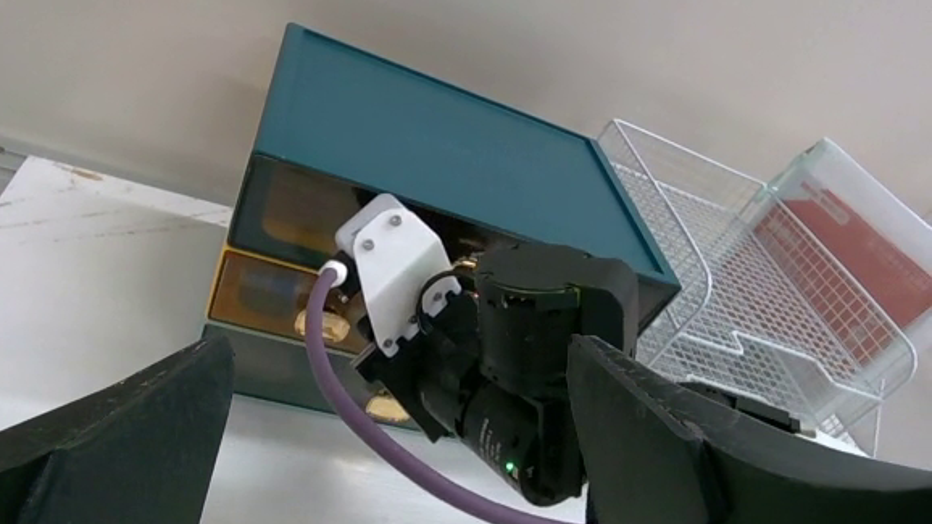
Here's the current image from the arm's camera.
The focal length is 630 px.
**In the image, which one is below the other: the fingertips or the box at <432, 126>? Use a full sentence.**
In the image, the fingertips are below the box at <432, 126>.

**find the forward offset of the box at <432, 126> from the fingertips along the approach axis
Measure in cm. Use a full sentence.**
Measured along the approach axis, the fingertips are short of the box at <432, 126> by 33.5 centimeters.

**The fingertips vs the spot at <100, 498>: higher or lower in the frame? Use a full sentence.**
In the frame, the fingertips appear higher than the spot at <100, 498>.

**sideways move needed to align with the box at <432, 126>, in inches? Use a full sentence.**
Centering the tool tip on the box at <432, 126> calls for a sideways translation of 0.7 inches to the right.

